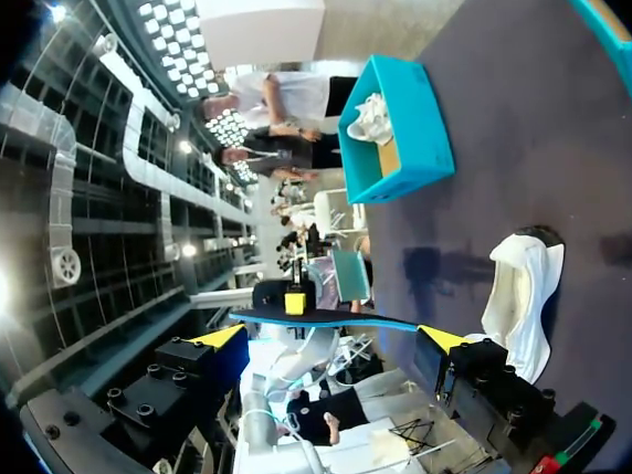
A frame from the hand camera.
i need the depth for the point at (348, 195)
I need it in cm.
It's roughly 74.1 centimeters from the lens.
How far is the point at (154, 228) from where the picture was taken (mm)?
Roughly 4500 millimeters from the viewpoint.
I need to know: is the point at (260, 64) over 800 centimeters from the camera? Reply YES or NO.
NO
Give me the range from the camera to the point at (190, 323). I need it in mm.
5073 millimeters or so.
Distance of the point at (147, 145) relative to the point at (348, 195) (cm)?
They're about 575.8 centimeters apart.
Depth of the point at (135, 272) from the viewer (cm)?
Close to 377.0 centimeters.
